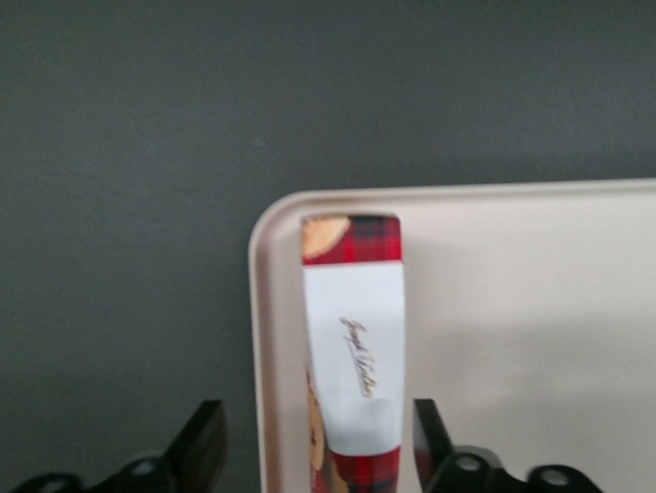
Estimate the true distance between the pale cream tray at <555, 328> and point <585, 75>. Roughly is fine. Reply in plain English.
Answer:
The distance separating the pale cream tray at <555, 328> and point <585, 75> is roughly 14 cm.
What is the direct line distance between point <116, 331> and the red cookie box at <354, 328>? Roughly is fine. Reply in plain English.
Answer:
Point <116, 331> and the red cookie box at <354, 328> are 15 cm apart.
Quick one: depth of point <497, 299>? Roughly is fine. Reply in plain English.
Answer:
From the viewpoint of this photo, point <497, 299> is 24 cm away.
Can you tell how far the pale cream tray at <555, 328> is from the camera? Roughly is fine. Reply in plain English.
Answer:
The distance between the lens and the pale cream tray at <555, 328> is 24 cm.
For this image, is the camera closer to the red cookie box at <354, 328> or not, when compared with point <585, 75>? Yes or no?
Answer:
yes
In this image, which is closer: point <116, 331> or point <399, 340>? Reply in plain English.
Answer:
Between point <116, 331> and point <399, 340>, the one more in the foreground is point <399, 340>.
For this image, determine the depth of point <448, 92>. Roughly is fine. Reply in plain English.
Answer:
Measured from the camera, point <448, 92> is 24 cm away.
